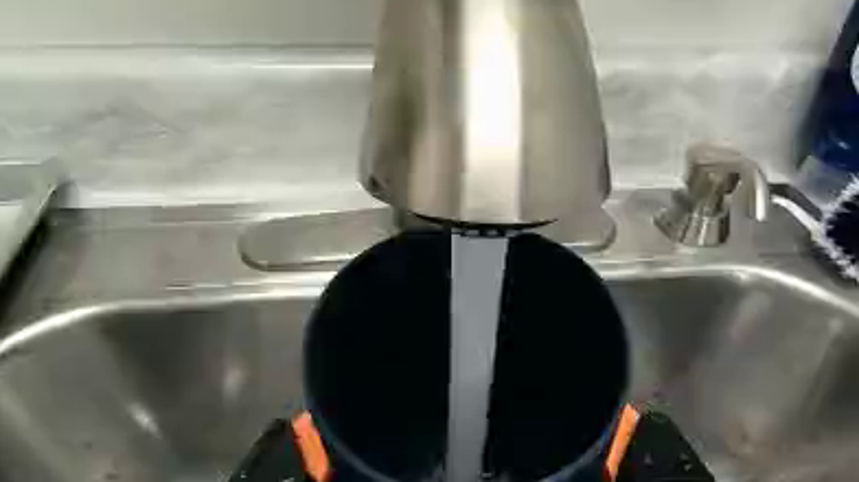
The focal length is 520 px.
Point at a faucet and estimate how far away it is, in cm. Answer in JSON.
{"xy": [697, 213], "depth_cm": 37.4}
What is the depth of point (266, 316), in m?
0.33
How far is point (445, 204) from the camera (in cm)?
9.2
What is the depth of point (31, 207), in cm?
34.8
